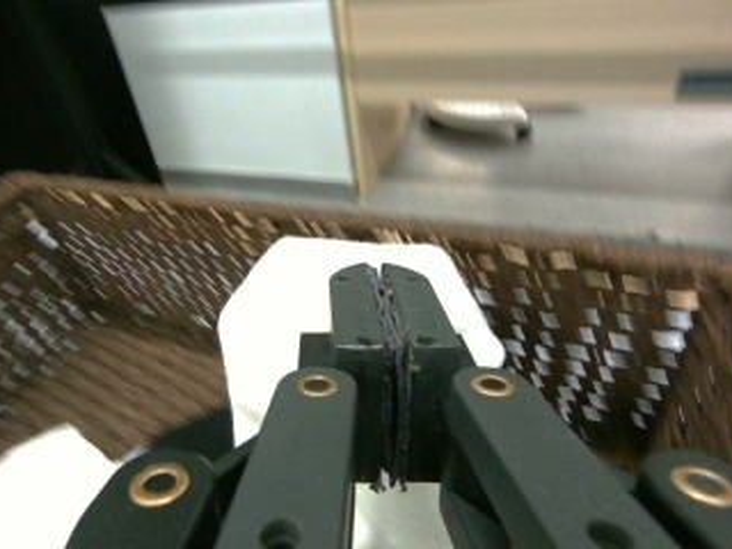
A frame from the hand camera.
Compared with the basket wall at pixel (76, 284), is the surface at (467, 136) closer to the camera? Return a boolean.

False

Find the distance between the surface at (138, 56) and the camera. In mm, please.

~1500 mm.

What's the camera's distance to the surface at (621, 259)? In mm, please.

~196 mm.

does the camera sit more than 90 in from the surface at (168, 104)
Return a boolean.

False

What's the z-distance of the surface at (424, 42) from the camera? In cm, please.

~126.4 cm.

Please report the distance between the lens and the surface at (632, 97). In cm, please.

~121.0 cm.

